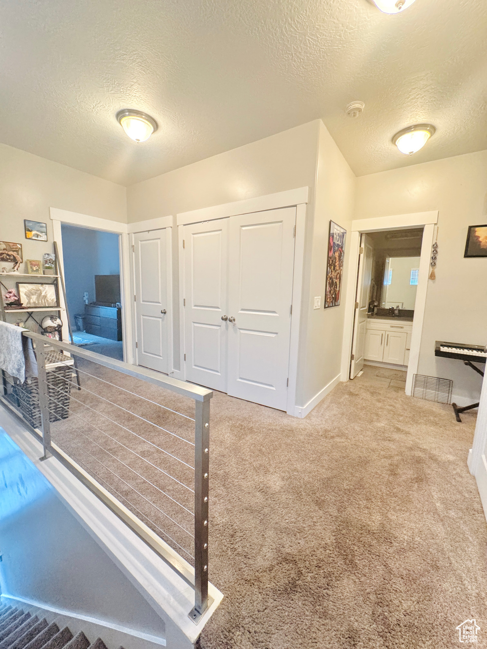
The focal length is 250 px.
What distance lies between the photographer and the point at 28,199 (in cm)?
278

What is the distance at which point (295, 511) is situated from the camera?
1.41 metres

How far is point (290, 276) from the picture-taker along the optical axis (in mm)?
2328

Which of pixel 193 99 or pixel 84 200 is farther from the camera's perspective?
pixel 84 200

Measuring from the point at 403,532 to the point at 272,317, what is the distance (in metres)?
1.73

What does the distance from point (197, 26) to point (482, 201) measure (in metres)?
2.91

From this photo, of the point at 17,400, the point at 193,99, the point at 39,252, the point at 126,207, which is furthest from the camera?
the point at 126,207

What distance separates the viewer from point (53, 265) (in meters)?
3.00

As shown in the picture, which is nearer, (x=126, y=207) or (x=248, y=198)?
(x=248, y=198)

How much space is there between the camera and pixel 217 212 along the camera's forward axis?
8.93 ft

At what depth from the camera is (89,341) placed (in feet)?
17.9

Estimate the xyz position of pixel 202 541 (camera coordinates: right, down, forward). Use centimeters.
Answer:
(-14, 74, 86)

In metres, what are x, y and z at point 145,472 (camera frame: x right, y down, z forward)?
(-0.66, 0.99, 1.70)

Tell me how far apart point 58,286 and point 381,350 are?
4.67 m

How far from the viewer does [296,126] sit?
2.17 meters

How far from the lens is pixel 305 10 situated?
128 cm

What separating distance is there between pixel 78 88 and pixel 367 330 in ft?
14.4

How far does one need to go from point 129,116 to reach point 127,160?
0.88 metres

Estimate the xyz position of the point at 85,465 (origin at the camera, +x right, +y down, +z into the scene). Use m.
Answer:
(-1.08, 0.97, 1.73)

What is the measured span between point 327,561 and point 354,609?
184 mm

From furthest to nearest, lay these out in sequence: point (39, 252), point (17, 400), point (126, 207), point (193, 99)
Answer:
point (126, 207) → point (39, 252) → point (17, 400) → point (193, 99)

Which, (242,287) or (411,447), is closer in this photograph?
(411,447)

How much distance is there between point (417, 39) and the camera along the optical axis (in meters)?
1.42
